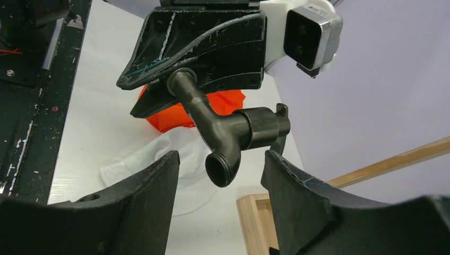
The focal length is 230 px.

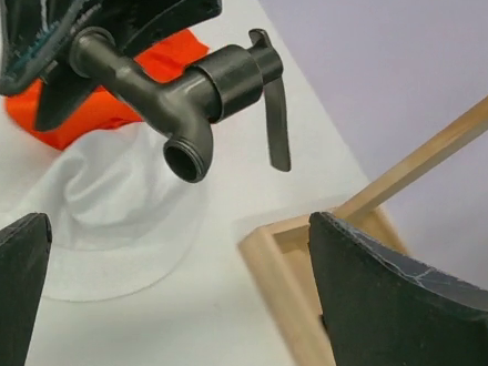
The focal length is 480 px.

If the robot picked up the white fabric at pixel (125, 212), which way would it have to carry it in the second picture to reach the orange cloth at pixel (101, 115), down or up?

up

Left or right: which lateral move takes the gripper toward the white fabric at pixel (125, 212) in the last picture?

left

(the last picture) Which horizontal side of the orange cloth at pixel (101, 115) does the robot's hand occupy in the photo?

right

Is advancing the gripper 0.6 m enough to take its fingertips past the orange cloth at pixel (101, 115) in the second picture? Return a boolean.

true

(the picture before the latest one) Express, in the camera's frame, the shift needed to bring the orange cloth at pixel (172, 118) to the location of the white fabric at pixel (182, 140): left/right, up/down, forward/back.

0.030 m right / 0.045 m down / 0.051 m back

